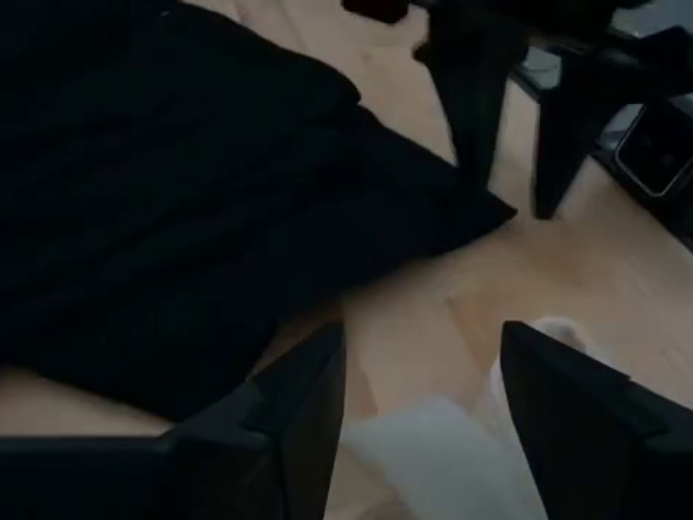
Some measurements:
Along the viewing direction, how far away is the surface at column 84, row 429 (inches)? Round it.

7 in.

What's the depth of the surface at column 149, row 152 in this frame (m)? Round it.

0.26 m.

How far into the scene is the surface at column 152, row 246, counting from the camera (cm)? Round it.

22 cm.

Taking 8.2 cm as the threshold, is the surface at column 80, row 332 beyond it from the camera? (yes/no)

Yes.

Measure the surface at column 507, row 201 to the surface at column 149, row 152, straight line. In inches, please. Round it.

8 in.

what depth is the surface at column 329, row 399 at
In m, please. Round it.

0.09 m.

